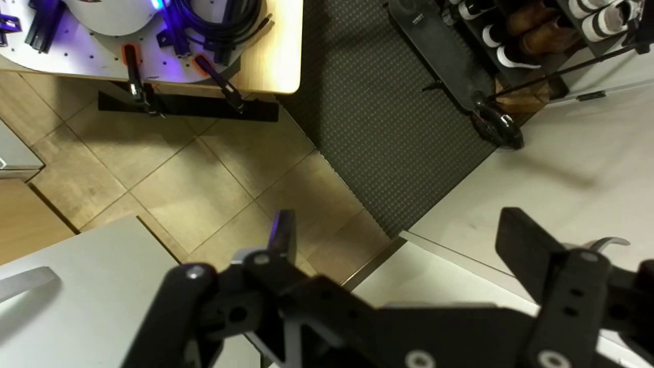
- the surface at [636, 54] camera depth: 4.8 feet
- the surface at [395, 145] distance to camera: 5.7 feet
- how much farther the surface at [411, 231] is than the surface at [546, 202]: 1.7 feet
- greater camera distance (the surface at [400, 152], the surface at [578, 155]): the surface at [400, 152]
